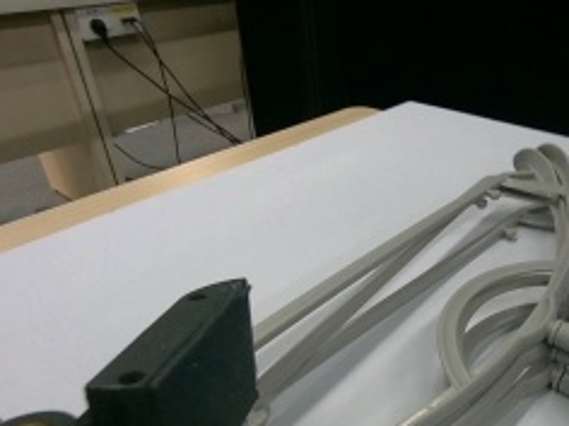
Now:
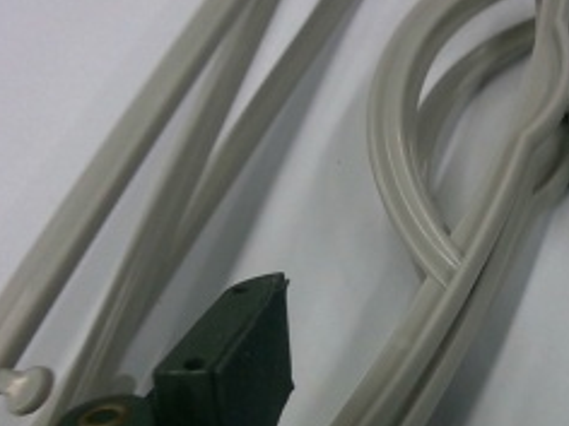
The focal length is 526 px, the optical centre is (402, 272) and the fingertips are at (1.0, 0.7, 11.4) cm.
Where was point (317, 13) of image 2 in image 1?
[425, 274]
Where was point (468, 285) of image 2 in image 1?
[473, 398]
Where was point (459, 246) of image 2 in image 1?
[472, 375]
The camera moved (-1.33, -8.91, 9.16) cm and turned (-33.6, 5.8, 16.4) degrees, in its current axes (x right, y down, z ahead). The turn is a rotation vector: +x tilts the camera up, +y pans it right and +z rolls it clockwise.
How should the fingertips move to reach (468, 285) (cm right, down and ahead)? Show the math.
Same point in image 1: (473, 398)
Lens distortion: small
Without the rotation = (473, 398) rotated by (33.6, -5.8, -16.4) degrees = (408, 65)
Parallax in y = 65 - 285 = -220 px
Pixels from centre = 65 - 272 = -207 px
Depth = (focal length · move down - pixels from centre · move ahead) / parallax = (526 · (-8.91) - (-207) · 9.16) / (-220) = (-4686.66 - (-1896.12)) / (-220) = -2790.54 / (-220) = 12.7 cm
Right of the camera = (x - centre x) · depth / focal length = (468 - 402) · 12.7 / 526 = 1.6 cm
Down from the camera = (y - centre y) · depth / focal length = (285 - 272) · 12.7 / 526 = 0.3 cm
From the fingertips = (right, down, depth) - fingertips = (1.6, 0.3, 12.7) - (1.0, 0.7, 11.4) = (0.6, -0.4, 1.3) cm
Would closing now pinch that exact spot? maybe
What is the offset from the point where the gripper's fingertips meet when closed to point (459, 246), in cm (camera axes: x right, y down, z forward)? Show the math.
Same point in image 1: (472, 375)
Lens distortion: small
Without the rotation = (472, 375) rotated by (33.6, -5.8, -16.4) degrees = (401, 40)
Parallax in y = 40 - 246 = -206 px
Pixels from centre = 40 - 272 = -232 px
Depth = (focal length · move down - pixels from centre · move ahead) / parallax = (526 · (-8.91) - (-232) · 9.16) / (-206) = (-4686.66 - (-2125.12)) / (-206) = -2561.54 / (-206) = 12.4 cm
Right of the camera = (x - centre x) · depth / focal length = (459 - 402) · 12.4 / 526 = 1.3 cm
Down from the camera = (y - centre y) · depth / focal length = (246 - 272) · 12.4 / 526 = -0.6 cm
From the fingertips = (right, down, depth) - fingertips = (1.3, -0.6, 12.4) - (1.0, 0.7, 11.4) = (0.3, -1.3, 1.0) cm
Would closing now pinch that exact spot? maybe
